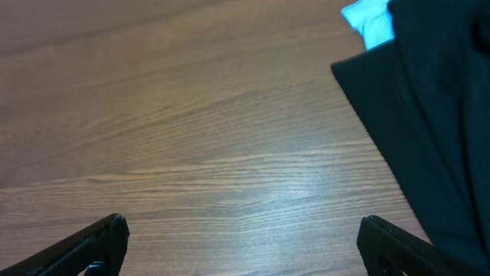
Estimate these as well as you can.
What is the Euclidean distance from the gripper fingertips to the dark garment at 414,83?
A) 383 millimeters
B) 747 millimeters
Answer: A)
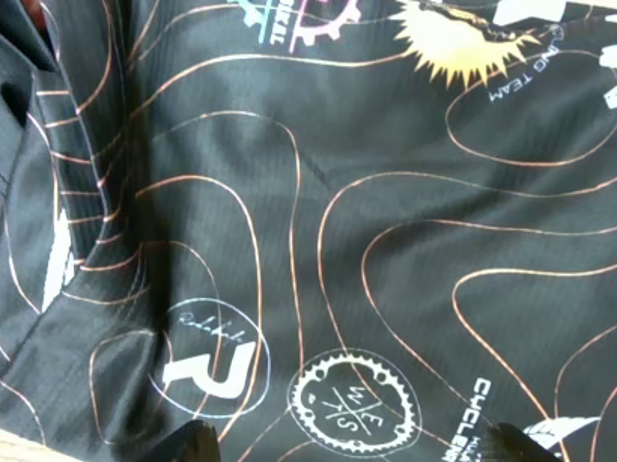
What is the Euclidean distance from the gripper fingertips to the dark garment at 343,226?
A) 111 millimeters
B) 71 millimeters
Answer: B)
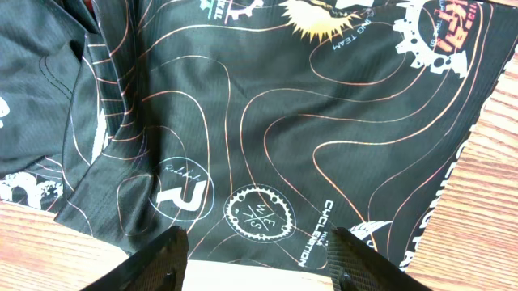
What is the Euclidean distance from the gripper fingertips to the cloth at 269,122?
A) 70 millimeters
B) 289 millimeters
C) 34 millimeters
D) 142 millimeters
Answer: A)
